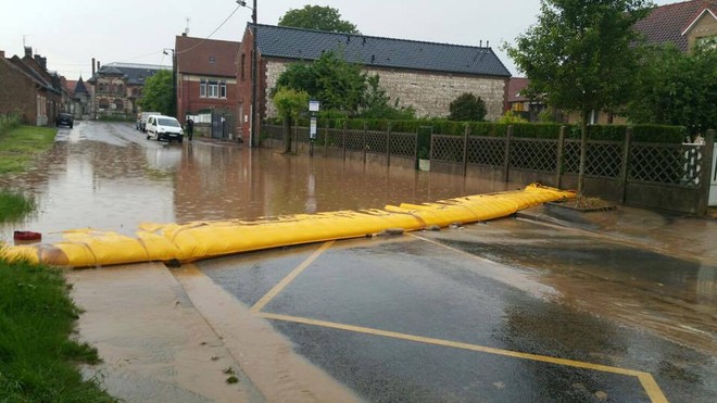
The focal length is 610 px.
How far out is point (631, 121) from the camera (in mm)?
19250

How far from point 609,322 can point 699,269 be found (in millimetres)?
3510

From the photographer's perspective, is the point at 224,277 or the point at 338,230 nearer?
the point at 224,277

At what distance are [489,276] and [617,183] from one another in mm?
8558

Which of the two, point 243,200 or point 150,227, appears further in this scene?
point 243,200

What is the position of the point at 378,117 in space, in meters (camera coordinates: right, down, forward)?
(1.21, -5.04, 36.94)

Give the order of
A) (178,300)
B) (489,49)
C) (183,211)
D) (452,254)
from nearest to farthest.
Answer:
(178,300) < (452,254) < (183,211) < (489,49)

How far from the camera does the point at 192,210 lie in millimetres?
11883

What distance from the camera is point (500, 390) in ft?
14.0

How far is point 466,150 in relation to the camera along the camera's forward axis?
21.6m

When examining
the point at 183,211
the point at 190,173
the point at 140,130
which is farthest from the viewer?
the point at 140,130

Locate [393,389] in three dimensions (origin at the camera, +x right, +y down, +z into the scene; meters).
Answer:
(0.24, 1.30, 4.23)

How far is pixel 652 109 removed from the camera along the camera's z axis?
1773 cm

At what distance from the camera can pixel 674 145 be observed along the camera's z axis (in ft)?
43.7

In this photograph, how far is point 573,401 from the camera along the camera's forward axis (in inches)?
163

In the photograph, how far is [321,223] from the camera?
980 centimetres

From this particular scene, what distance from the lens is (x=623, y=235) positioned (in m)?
11.1

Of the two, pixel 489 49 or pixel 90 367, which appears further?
pixel 489 49

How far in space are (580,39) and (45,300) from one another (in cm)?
1147

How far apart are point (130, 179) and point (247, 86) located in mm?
30057

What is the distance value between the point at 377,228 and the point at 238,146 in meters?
33.7

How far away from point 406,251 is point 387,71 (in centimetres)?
3639

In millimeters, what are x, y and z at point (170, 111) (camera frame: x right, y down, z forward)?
(-23174, -11086, 75312)
